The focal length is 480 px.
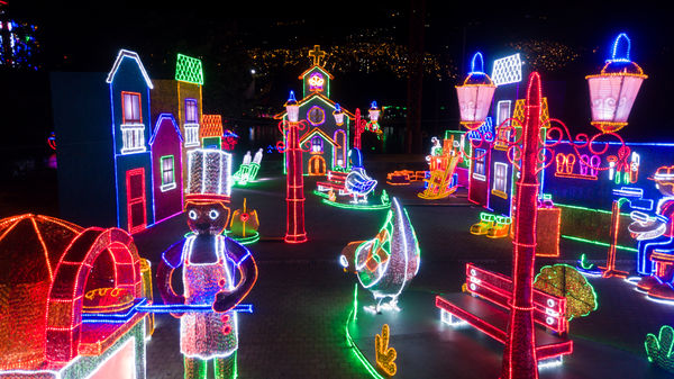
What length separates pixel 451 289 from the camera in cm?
987

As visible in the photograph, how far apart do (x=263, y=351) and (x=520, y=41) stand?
2053cm

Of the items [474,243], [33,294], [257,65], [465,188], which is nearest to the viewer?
[33,294]

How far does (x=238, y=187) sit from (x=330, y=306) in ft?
53.5

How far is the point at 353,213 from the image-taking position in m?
18.2

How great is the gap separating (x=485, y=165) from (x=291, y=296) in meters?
11.9

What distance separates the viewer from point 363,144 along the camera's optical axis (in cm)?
5400

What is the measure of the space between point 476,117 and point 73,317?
4.52 metres

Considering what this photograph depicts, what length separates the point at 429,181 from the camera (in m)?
21.3

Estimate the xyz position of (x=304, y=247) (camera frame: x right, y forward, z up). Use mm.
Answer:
(-867, 13055, -1583)

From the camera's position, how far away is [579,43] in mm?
18141

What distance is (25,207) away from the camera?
19.0 metres

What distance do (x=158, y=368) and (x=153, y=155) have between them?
409 inches

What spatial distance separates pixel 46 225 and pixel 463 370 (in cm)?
516

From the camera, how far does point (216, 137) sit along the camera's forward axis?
2214cm

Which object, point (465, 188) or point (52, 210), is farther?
point (465, 188)

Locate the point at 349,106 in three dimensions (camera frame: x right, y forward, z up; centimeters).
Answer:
(119, 4441, 766)

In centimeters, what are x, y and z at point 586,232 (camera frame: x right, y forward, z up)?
(709, 1366, -121)

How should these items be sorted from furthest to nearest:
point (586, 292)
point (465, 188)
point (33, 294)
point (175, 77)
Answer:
1. point (465, 188)
2. point (175, 77)
3. point (586, 292)
4. point (33, 294)

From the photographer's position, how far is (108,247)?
443 centimetres

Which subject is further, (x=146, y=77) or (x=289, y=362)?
(x=146, y=77)

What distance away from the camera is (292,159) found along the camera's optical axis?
13227 mm

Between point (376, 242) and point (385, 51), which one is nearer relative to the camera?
point (376, 242)
